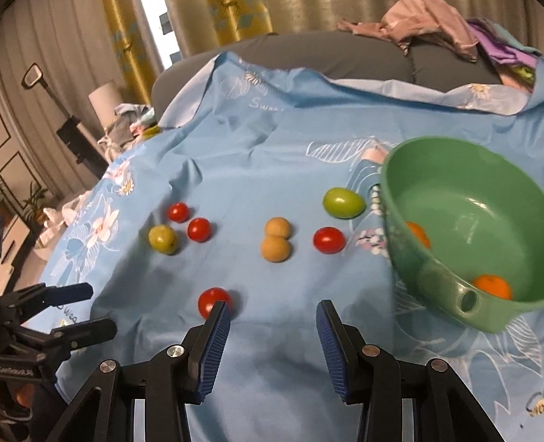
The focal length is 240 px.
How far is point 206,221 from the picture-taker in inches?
10.65

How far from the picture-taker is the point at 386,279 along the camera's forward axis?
6.22 inches

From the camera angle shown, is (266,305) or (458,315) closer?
(458,315)

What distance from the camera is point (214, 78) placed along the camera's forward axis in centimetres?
53.9

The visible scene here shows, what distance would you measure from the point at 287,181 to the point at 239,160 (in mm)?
85

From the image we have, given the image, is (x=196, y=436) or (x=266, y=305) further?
(x=266, y=305)

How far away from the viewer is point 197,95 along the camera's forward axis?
583 mm

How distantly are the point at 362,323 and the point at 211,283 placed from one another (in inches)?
5.90

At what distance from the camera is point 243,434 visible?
0.390 ft

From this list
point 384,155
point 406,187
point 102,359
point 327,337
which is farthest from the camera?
point 384,155

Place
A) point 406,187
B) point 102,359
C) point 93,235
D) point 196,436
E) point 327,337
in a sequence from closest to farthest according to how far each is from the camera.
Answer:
point 327,337
point 196,436
point 102,359
point 406,187
point 93,235

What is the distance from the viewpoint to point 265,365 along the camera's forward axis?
0.457ft

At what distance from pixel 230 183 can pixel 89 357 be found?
29.4cm

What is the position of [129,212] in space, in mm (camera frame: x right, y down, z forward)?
(-241, -19, 353)

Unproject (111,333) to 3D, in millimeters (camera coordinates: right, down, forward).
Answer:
(-118, 78, 129)

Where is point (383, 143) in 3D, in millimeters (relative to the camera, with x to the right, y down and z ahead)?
(167, -120, 321)

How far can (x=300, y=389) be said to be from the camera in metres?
0.13

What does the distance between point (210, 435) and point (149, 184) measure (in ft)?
1.21

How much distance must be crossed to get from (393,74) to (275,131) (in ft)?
1.13

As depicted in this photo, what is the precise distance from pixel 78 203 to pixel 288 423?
87.3 cm

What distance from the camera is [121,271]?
0.23m

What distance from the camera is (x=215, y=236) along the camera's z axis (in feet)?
0.91

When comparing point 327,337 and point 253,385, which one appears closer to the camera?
point 327,337
